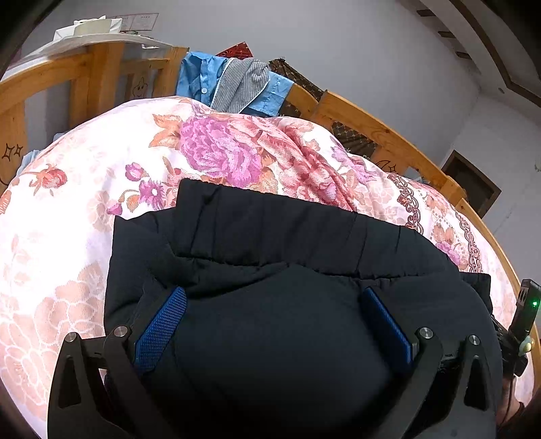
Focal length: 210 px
- the blue shirt at pixel 203,77 z-depth (cm): 54.2
- farther from viewpoint the grey garment at pixel 243,84 vs the wooden bed rail at pixel 372,125: grey garment
- true distance point 262,57 to the blue shirt at pixel 203,77 (cm): 130.8
- camera range to point 418,336 (cm): 6.1
- point 426,112 distance from the wooden bed rail at pixel 372,125 (cm): 230.8
- point 426,112 range from camera (cm): 163.5
- point 262,57 z-depth (cm): 136.8
- 3D dist point 193,91 to the grey garment at pixel 243,84 (cm): 18.9
